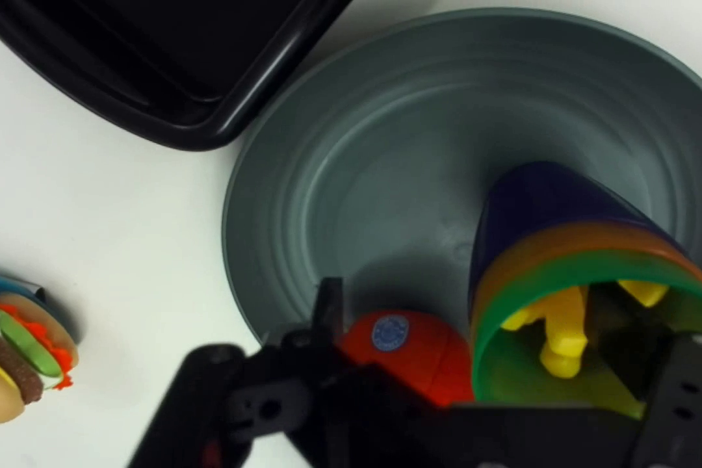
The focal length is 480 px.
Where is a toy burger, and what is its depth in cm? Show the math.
Pixel: (15, 350)
Edges: (15, 294), (15, 416)
Apparent size = 416 - 294 = 122 px
Real size ≈ 7.6 cm
Depth = focal length × real size / apparent size = 480 × 7.6 / 122 = 29.9 cm
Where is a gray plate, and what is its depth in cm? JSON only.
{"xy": [494, 88], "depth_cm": 20.8}
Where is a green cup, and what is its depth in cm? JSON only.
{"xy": [512, 379], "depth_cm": 17.6}
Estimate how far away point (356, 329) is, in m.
0.262
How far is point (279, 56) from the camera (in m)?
0.194
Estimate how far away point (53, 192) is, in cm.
28.4
